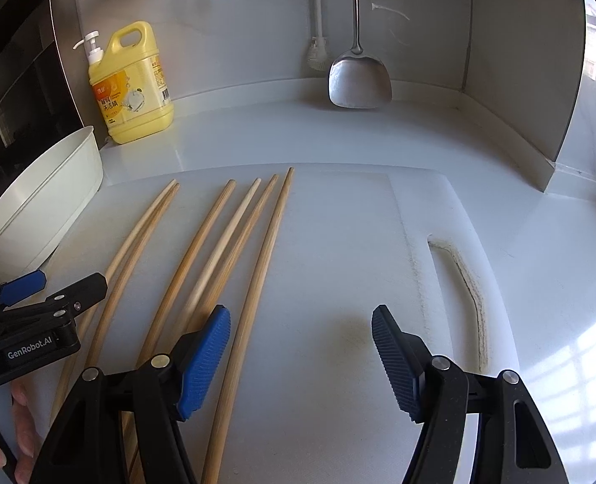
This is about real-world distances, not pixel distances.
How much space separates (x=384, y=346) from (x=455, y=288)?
0.073m

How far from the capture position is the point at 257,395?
0.335 feet

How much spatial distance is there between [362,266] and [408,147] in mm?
191

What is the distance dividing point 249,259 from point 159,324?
6.7 centimetres

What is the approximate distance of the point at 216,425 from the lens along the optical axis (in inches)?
3.51

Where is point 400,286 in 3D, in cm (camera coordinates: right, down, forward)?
(5.8, 2.5, 13.6)

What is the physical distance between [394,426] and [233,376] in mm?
77

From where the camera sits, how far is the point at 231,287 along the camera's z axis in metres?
0.142

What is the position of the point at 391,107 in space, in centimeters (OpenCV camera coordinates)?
(15.1, -22.1, 36.1)

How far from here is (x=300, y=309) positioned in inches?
5.18

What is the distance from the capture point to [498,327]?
0.363 ft

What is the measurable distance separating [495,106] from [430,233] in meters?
0.334

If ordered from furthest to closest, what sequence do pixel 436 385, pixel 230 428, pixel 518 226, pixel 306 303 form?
pixel 518 226, pixel 306 303, pixel 230 428, pixel 436 385

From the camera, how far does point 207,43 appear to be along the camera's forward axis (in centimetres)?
33.3

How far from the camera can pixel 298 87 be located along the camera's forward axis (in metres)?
0.392

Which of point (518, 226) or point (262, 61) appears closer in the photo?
point (518, 226)

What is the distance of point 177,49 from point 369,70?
1.108 ft

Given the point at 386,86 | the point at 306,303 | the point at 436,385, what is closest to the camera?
the point at 436,385

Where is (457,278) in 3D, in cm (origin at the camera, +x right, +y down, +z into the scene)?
(9.9, 2.2, 13.8)

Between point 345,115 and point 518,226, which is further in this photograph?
point 345,115

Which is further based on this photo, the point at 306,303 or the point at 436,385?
the point at 306,303

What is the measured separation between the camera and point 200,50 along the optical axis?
34.2cm

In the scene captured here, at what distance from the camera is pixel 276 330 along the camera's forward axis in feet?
0.407
